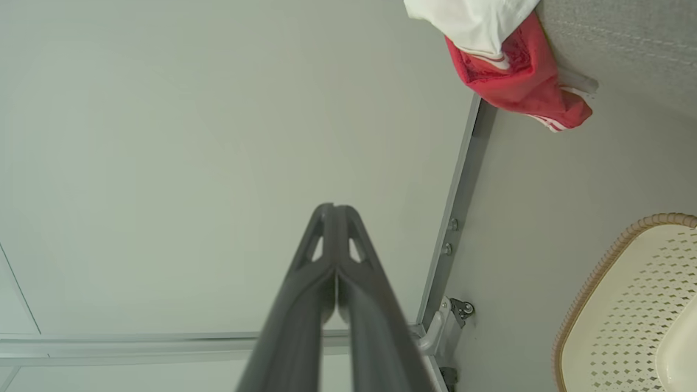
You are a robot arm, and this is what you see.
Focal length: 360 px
### Find any clothing. Give the pixel, then the depth in cm.
column 509, row 46, 28.0 cm

